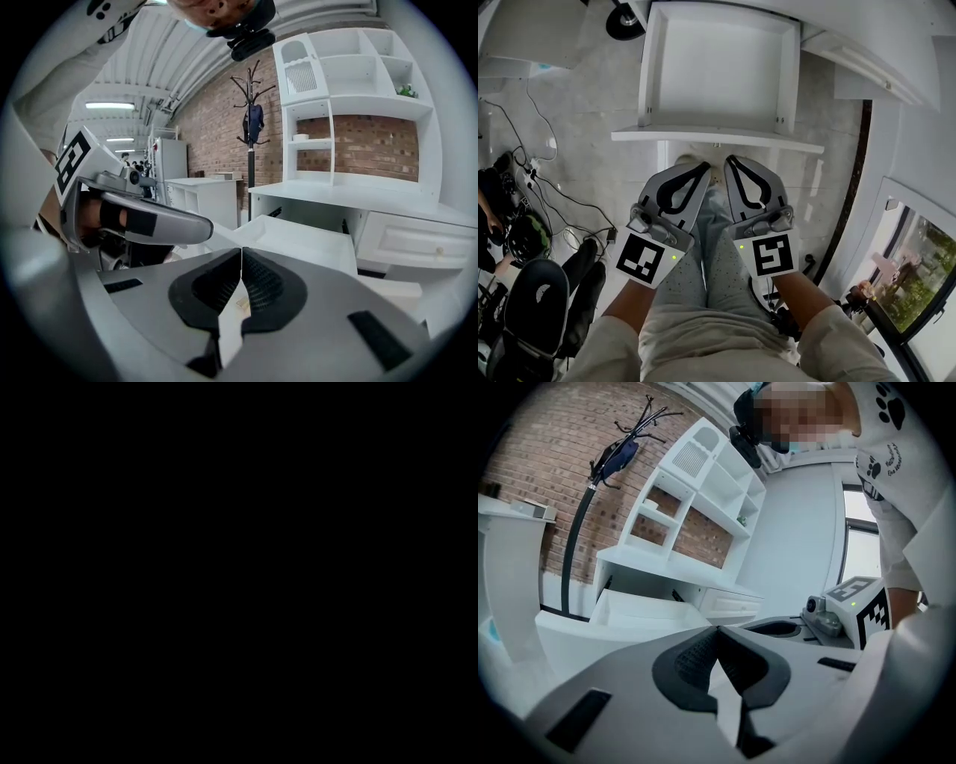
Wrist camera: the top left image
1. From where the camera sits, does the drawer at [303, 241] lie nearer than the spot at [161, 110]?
yes
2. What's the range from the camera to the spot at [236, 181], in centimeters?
around 136.2cm
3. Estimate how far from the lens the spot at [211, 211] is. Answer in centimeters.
around 110.2cm
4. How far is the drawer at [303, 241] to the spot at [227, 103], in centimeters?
around 166.3cm
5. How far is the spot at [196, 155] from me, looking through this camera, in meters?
around 1.830m
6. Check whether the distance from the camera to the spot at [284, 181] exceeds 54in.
no
